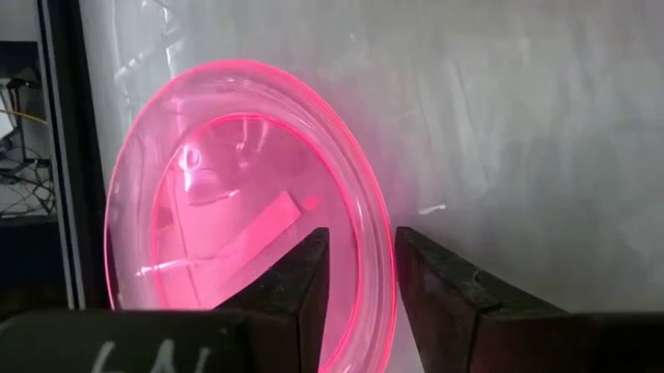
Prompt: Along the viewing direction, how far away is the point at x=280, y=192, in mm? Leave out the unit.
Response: 133

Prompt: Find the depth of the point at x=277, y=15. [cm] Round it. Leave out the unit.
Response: 14

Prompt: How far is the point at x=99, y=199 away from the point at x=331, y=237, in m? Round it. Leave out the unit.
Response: 0.17

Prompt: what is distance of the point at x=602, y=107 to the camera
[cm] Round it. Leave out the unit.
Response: 8

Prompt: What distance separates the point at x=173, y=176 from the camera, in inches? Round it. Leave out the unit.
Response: 7

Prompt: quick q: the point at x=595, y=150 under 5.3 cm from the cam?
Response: no

